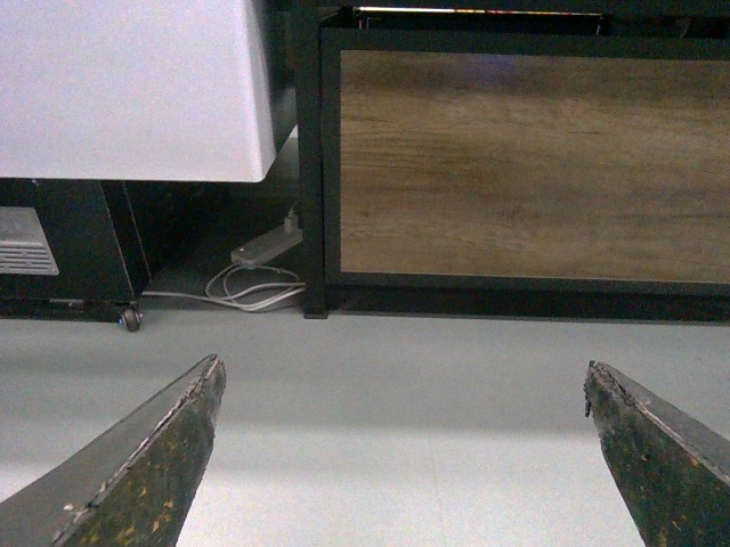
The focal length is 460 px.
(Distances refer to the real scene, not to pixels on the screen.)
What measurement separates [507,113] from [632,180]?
0.887ft

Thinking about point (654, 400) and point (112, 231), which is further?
point (112, 231)

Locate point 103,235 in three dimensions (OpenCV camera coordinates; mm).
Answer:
(-511, -85, 883)

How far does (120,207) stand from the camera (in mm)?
882

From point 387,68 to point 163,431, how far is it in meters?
0.754

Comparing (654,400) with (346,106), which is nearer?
(654,400)

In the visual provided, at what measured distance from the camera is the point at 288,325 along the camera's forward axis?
99.1cm

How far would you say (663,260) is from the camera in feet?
2.963

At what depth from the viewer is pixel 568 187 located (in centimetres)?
82.5

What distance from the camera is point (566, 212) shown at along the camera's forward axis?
0.852m

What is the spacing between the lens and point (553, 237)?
2.889ft

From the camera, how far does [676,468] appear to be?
7.4 cm

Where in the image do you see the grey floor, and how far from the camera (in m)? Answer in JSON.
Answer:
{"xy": [400, 467], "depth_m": 0.718}

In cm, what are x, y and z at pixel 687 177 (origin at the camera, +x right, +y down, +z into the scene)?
(57.9, -18.2, 80.9)

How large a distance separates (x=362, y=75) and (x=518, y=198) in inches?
14.02

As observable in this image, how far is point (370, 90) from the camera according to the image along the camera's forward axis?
75.1cm

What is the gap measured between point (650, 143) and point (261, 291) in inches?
32.63

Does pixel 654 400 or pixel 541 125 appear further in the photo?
pixel 541 125
